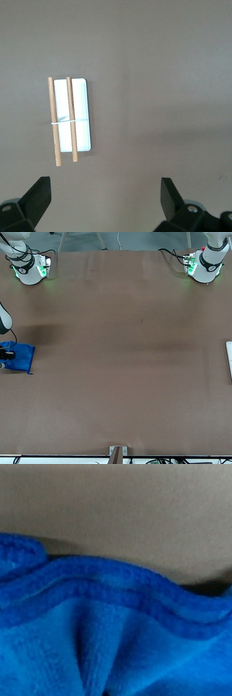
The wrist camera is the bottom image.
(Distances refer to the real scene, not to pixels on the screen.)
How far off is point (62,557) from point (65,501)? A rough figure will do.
0.02m

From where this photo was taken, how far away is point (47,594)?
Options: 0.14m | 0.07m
0.14m

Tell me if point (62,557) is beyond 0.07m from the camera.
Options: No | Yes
Yes

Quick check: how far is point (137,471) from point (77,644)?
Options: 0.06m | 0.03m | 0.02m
0.06m

